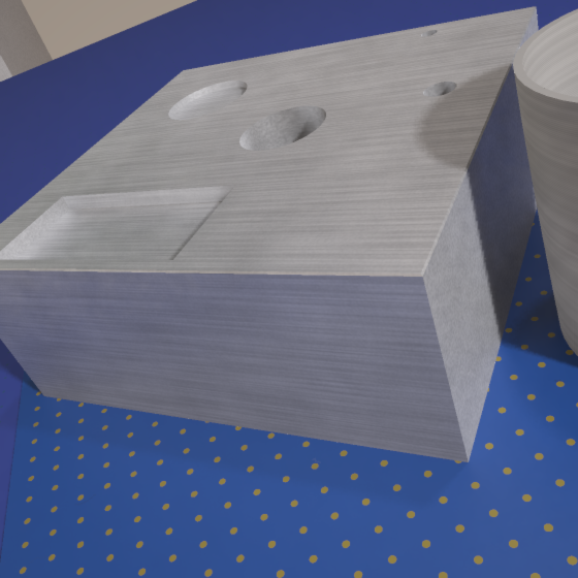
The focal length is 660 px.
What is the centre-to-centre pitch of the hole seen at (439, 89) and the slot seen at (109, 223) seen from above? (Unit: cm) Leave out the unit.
12
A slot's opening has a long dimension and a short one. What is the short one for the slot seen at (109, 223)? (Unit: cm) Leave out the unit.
4
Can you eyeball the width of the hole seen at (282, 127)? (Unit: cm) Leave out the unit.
3
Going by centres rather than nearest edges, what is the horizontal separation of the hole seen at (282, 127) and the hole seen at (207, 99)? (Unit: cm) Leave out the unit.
7
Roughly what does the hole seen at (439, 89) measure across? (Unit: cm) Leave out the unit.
1
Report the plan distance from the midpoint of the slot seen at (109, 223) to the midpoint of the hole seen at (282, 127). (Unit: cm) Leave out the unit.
7
